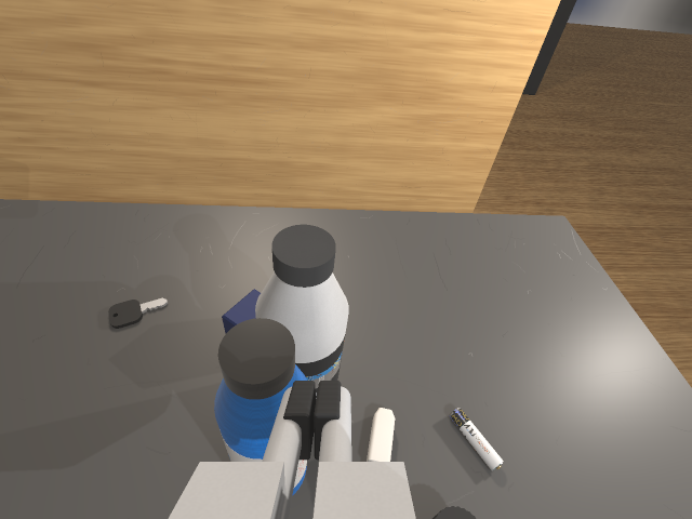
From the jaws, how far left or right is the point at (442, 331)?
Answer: 3.8 in right, roughly.
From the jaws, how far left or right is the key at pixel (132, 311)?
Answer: 6.8 in left, roughly.
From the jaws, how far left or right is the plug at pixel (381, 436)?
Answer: 1.3 in right, roughly.
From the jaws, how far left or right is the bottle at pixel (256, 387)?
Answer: 1.0 in left, roughly.
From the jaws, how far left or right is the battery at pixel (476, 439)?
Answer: 4.0 in right, roughly.
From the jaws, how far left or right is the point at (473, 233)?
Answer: 6.2 in right, roughly.
